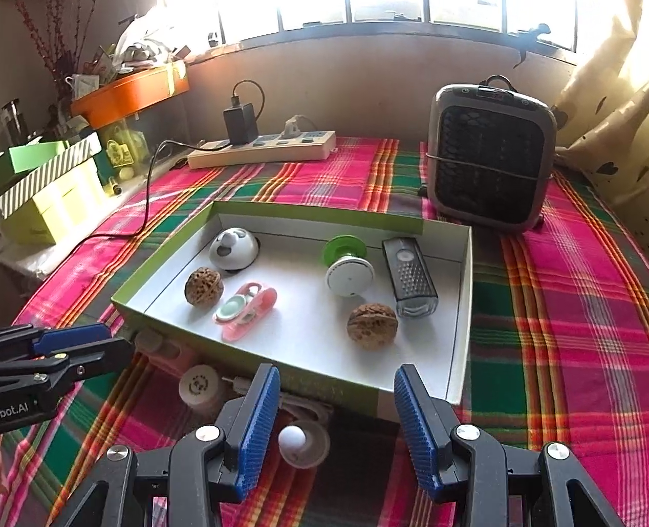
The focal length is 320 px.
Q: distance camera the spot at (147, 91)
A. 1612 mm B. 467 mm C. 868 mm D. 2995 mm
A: B
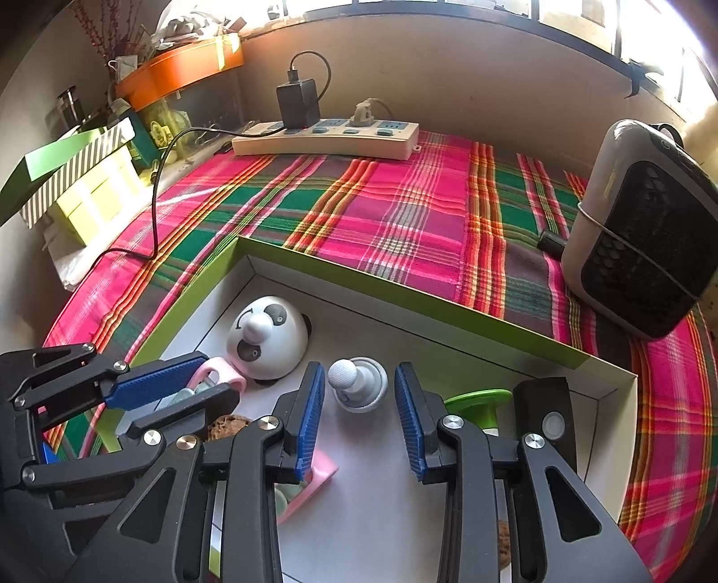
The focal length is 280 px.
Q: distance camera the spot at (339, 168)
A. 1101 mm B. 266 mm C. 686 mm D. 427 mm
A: B
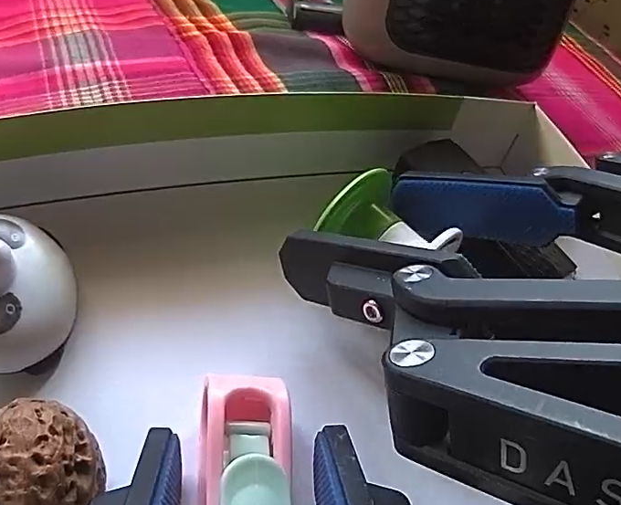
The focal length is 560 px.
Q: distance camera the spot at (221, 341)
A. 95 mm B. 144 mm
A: B
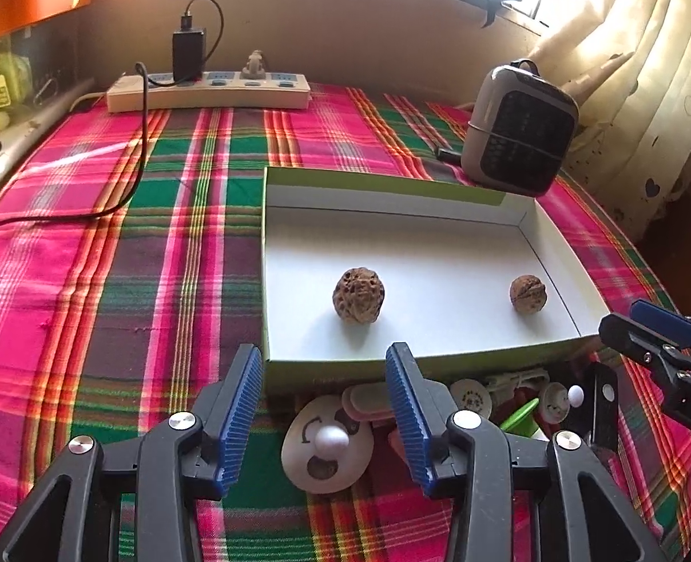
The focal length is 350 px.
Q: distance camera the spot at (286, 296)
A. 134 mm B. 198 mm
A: B
